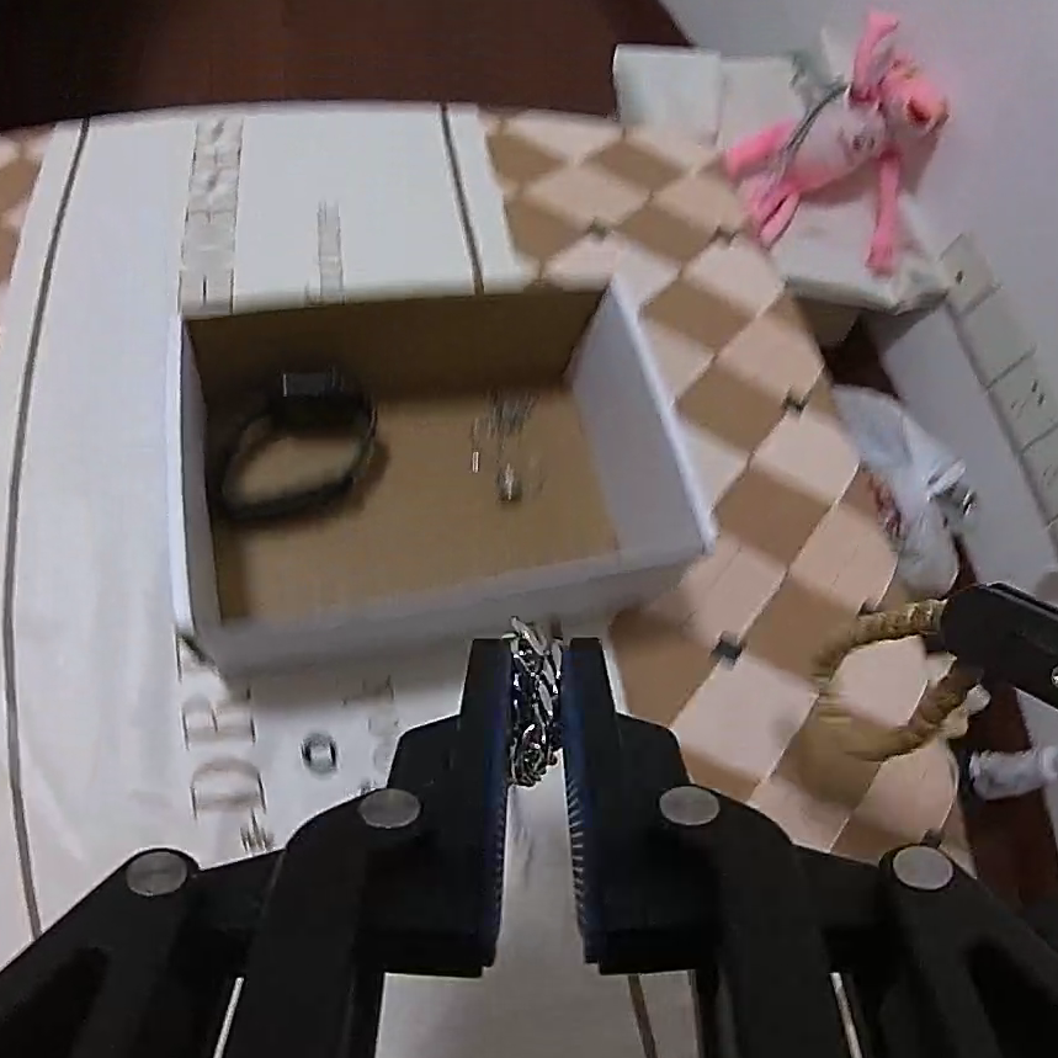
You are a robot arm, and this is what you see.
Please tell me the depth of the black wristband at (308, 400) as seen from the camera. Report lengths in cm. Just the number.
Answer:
29.7
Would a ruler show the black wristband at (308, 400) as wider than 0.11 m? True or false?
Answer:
false
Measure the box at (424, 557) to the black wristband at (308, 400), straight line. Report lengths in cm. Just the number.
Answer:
7.9
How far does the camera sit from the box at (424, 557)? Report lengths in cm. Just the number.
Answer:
30.5
